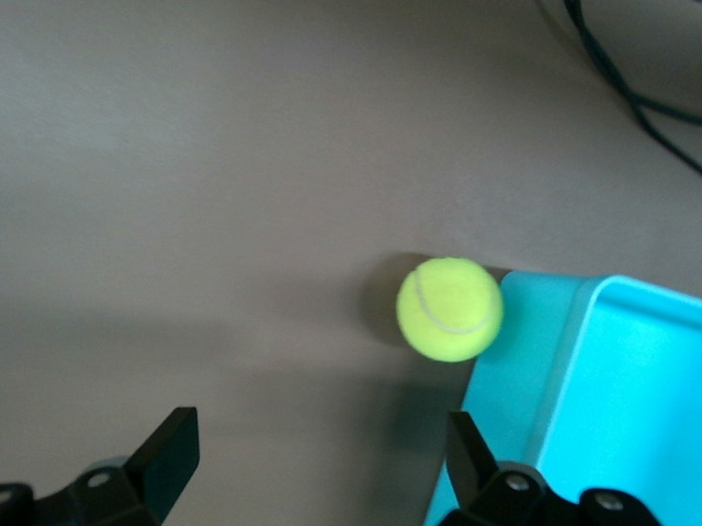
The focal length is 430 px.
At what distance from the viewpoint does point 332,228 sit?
11.13 inches

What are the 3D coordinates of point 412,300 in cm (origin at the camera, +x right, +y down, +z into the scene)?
(3.6, 2.2, 26.1)

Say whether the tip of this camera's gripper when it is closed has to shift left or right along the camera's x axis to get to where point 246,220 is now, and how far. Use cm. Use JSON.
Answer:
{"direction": "left", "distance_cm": 5.8}

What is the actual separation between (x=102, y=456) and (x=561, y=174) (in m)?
0.370

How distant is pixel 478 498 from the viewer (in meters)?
0.101

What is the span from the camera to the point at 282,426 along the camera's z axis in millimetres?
292

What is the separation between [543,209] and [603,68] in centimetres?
11.1

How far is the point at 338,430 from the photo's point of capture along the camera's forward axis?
0.301m

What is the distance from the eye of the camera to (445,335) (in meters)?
0.254

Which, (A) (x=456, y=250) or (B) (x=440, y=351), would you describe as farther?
(A) (x=456, y=250)

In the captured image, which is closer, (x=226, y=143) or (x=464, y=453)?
(x=464, y=453)

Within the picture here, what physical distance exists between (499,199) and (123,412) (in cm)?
29.2

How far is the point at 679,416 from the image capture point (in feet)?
1.200

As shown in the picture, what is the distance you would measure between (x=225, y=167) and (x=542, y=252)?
23.3 cm

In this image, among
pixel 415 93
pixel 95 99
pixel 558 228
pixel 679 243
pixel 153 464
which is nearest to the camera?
pixel 153 464

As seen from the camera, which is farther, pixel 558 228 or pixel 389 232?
pixel 558 228

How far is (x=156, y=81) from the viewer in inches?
9.88

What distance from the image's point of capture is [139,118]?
0.826 feet

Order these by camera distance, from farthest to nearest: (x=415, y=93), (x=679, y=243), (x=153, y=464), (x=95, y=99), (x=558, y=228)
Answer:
1. (x=679, y=243)
2. (x=558, y=228)
3. (x=415, y=93)
4. (x=95, y=99)
5. (x=153, y=464)

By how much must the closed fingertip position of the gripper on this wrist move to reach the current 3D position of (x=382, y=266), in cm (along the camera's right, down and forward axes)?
(3.0, -5.8, 12.9)

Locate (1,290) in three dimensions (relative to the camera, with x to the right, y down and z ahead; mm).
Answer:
(-208, 15, 248)

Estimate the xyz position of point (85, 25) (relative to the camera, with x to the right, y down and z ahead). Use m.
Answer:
(-0.154, -0.137, 0.240)

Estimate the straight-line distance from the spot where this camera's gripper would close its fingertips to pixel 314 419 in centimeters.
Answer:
14.2

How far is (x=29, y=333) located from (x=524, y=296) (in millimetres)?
311

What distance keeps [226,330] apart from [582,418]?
0.959 feet

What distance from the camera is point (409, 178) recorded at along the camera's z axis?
28.9 centimetres

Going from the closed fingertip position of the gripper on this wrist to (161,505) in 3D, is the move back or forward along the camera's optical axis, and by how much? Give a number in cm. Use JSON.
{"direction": "back", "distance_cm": 4.3}
